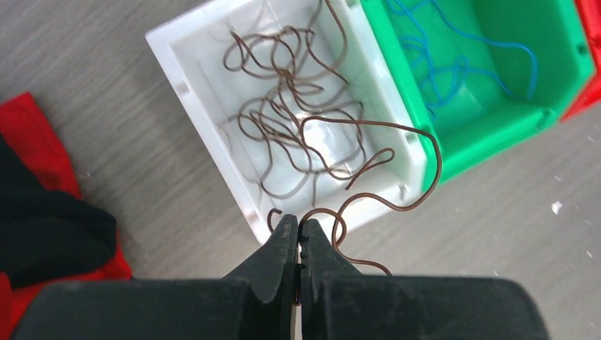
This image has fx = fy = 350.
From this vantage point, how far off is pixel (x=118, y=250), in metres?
Around 0.277 m.
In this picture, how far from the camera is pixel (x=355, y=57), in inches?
Around 8.8 in.
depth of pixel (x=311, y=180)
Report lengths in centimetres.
Around 29.1 cm.
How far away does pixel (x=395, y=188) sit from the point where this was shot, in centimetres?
Around 25.9 cm.
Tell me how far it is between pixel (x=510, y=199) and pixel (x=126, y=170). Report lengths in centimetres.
Around 33.7 cm.
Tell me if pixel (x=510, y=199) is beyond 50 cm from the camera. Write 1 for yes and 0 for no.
0
